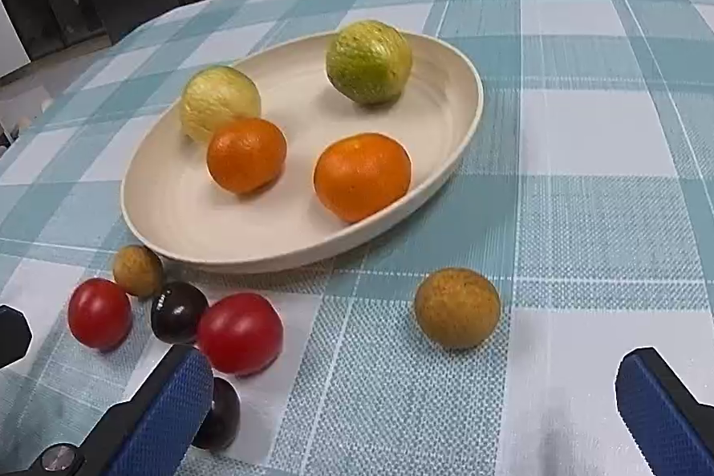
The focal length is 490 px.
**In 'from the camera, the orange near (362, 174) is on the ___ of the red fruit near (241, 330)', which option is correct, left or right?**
Right.

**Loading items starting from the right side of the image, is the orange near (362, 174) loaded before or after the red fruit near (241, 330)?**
Before.

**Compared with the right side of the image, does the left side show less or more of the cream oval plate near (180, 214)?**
More.

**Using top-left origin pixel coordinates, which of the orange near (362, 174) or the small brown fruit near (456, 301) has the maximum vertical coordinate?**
The small brown fruit.

